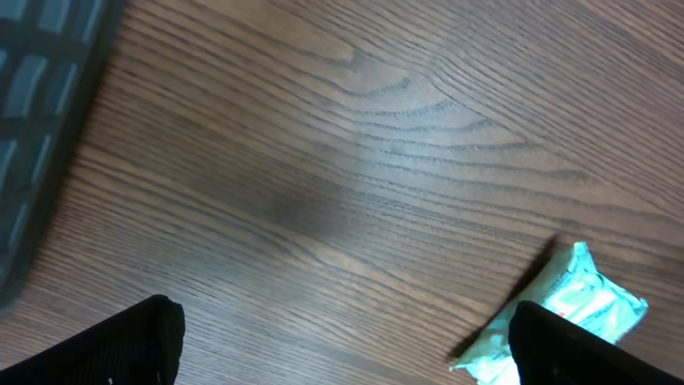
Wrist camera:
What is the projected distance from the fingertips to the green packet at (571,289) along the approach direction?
11.0cm.
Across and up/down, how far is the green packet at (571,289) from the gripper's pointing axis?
Right 15.4cm, down 8.8cm.
